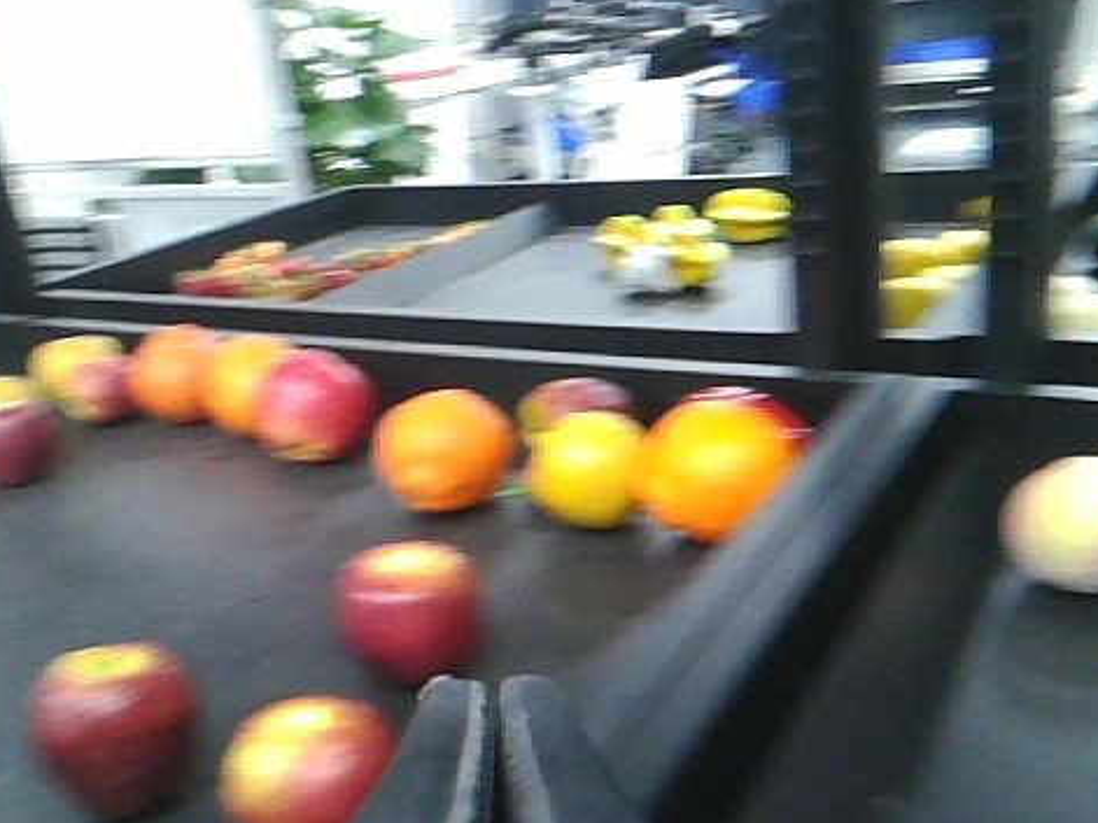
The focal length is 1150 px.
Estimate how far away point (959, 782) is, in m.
0.530
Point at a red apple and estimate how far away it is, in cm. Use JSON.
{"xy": [113, 709], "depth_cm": 54.1}
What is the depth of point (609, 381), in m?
0.969
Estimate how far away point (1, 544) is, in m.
0.927
